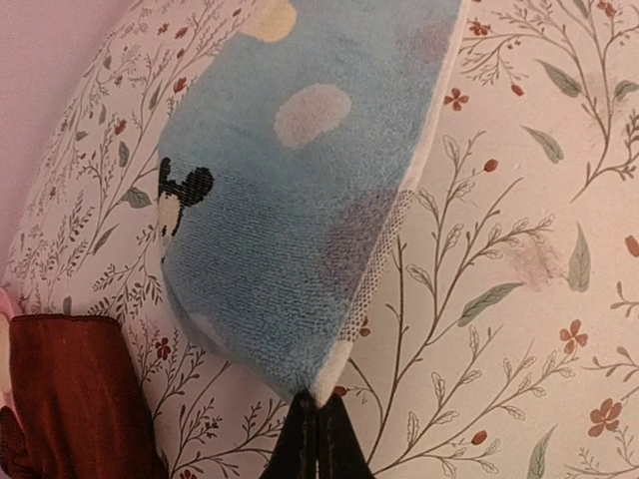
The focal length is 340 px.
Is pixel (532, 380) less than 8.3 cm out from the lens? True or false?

False.

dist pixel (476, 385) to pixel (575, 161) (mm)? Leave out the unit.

118

